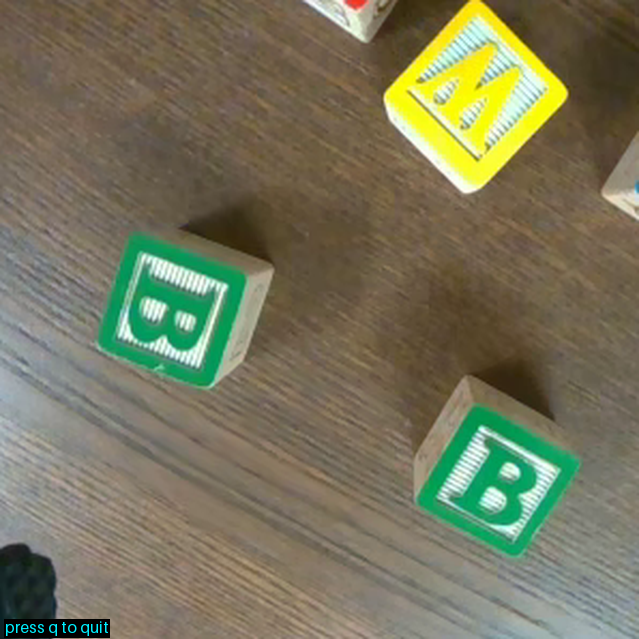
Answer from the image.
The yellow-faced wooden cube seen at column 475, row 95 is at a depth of 153 millimetres.
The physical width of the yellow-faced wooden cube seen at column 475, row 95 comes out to 32 millimetres.
